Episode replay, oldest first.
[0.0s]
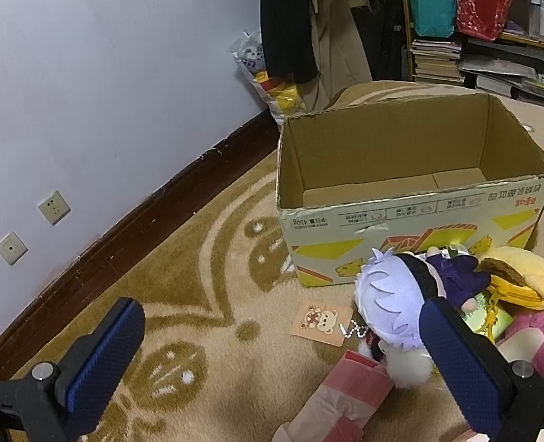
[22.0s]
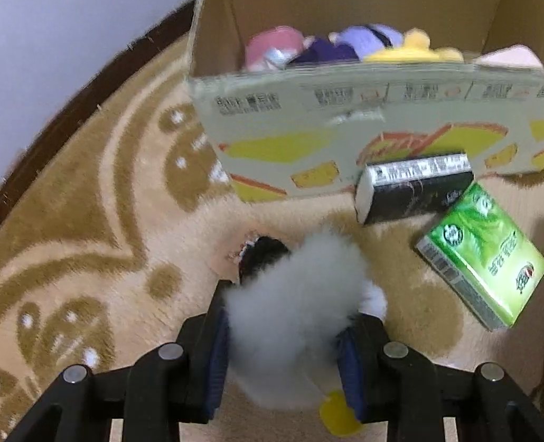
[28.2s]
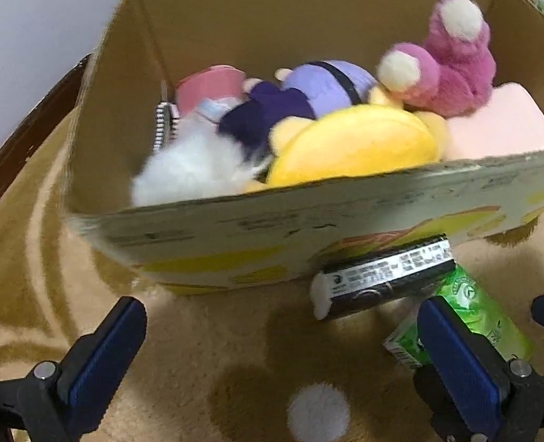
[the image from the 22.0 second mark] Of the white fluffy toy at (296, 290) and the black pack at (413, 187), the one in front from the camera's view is the white fluffy toy.
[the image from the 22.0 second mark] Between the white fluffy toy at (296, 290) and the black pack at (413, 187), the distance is 10.5 cm.
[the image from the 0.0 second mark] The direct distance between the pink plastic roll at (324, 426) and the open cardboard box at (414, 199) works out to 17.7 cm.
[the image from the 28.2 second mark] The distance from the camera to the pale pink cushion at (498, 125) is 14.2 cm.
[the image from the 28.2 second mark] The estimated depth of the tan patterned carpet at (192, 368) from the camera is 15.5 cm.
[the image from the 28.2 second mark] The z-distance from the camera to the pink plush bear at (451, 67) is 12.5 cm.
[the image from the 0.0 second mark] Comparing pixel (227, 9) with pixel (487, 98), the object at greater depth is pixel (227, 9).
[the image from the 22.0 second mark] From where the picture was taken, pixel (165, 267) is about 19.6 cm away.
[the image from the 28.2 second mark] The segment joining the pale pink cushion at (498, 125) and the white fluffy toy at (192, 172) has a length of 16.0 cm.
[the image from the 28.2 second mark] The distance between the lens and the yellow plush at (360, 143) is 12.4 cm.
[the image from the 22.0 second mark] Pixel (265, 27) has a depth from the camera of 23.0 cm.
